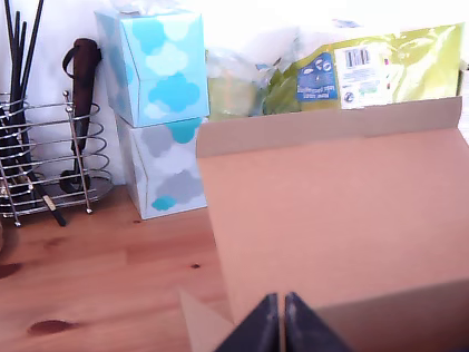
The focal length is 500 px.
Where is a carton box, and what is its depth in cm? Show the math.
Position in the image: (154, 54)
Edge pixels: (148, 17), (157, 124)
Apparent span = sqrt((157 - 148)**2 + (124 - 17)**2) = 107 px
Physical span ~ 11.4 cm
Depth = focal length * physical span / apparent span = 500 * 11.4 / 107 = 53.3 cm
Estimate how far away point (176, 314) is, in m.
0.438
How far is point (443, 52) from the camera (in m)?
0.663
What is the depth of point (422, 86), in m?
0.673
